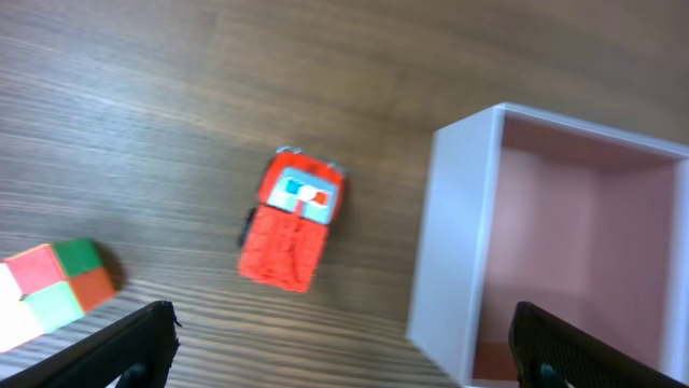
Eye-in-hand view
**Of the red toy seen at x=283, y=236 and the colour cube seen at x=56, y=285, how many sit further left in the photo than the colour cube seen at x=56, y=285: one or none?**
none

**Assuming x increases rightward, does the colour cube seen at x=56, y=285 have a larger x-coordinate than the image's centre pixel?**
no

